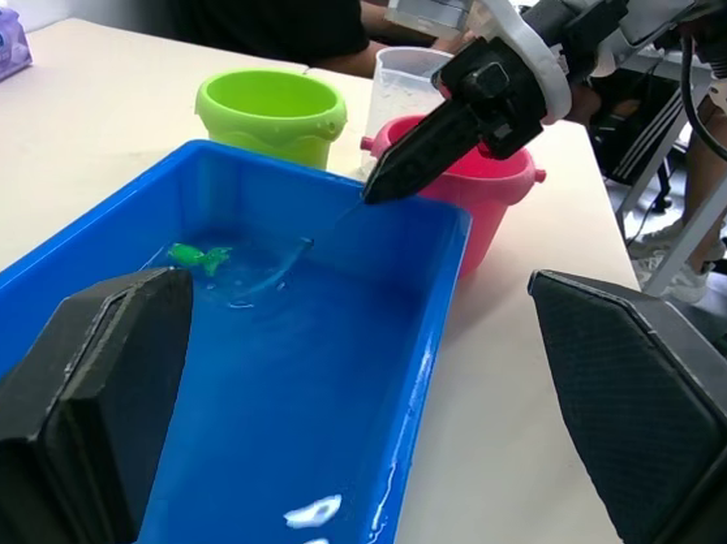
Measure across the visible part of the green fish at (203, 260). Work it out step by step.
Real size ≈ 3.4 cm
Edge pixels: (170, 258), (224, 262)
Size in the image = √((224 − 170)² + (262 − 258)²) = 54 px
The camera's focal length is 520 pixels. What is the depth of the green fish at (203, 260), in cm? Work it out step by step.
Distance from the camera = focal length × real size / size in the image = 520 × 3.4 / 54 = 32.7 cm
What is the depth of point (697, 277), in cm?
151.4
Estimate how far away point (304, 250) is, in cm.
33.9
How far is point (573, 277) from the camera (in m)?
0.089
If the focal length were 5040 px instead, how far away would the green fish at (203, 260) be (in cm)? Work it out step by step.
Distance from the camera = focal length × real size / size in the image = 5040 × 3.4 / 54 = 317.3 cm
